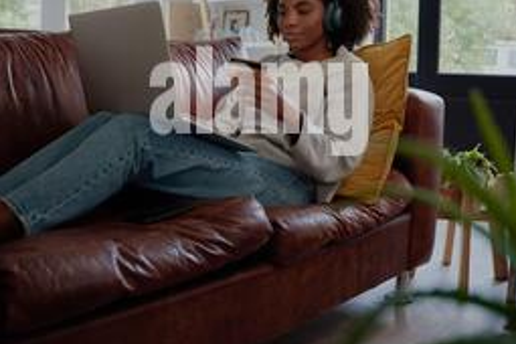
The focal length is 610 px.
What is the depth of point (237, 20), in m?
4.395
